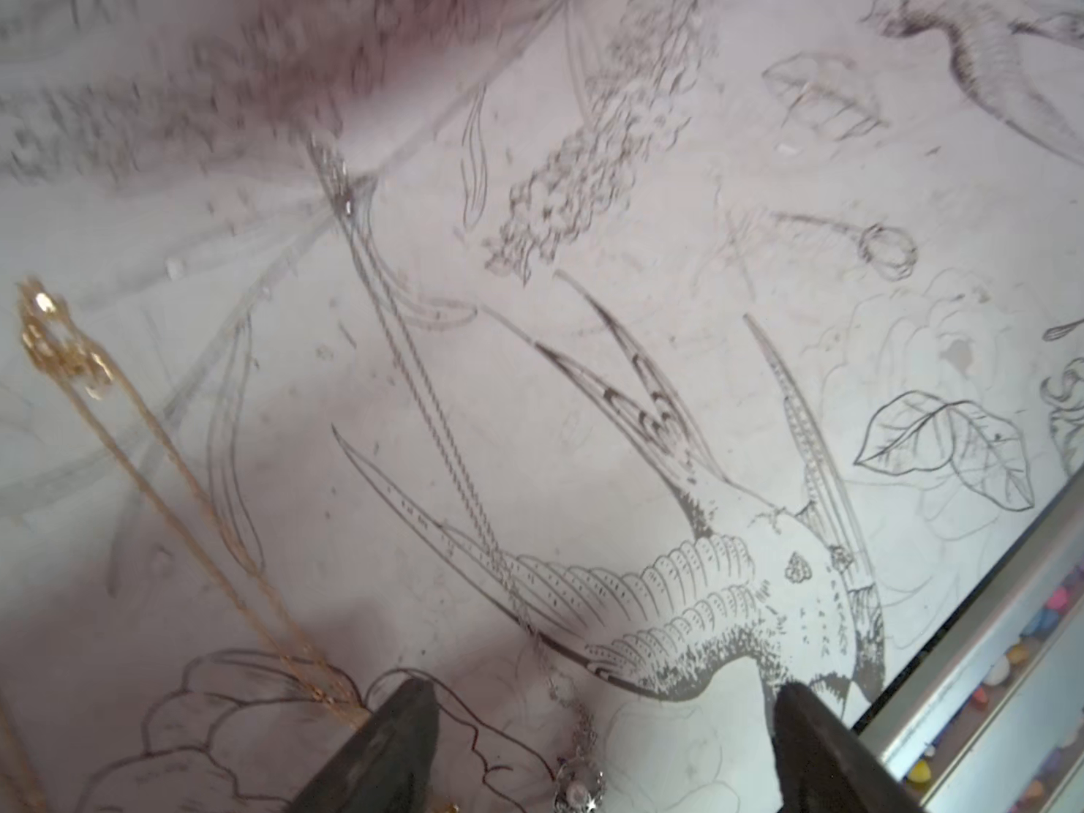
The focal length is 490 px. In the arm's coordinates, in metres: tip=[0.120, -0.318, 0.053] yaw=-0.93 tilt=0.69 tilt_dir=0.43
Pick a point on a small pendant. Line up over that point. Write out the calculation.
Small pendant: pixel (580, 776)
Going straight down, the gripper lands at: (581, 654)
Gap right in the picture ≈ 0.001 m
Gap up in the picture ≈ -0.029 m
Picture right, in the arm's axes = (cos(yaw), sin(yaw)) = (cos(-0.93), sin(-0.93)) = (0.598, -0.802)
Picture up, in the arm's axes = (-sin(yaw), cos(yaw)) = (0.802, 0.598)
Move = gap right · picture right + gap up · picture up = 0.001 · (0.598, -0.802) + (-0.029) · (0.802, 0.598) = (-0.023, -0.018) m
Goal = tip + move = (0.120, -0.318) + (-0.023, -0.018) = (0.097, -0.336) m
Length of the move = √((-0.023)² + (-0.018)²) = 0.029 m
Lined up before moving (within 0.02 m)? 0.029 ≥ 0.02, so no
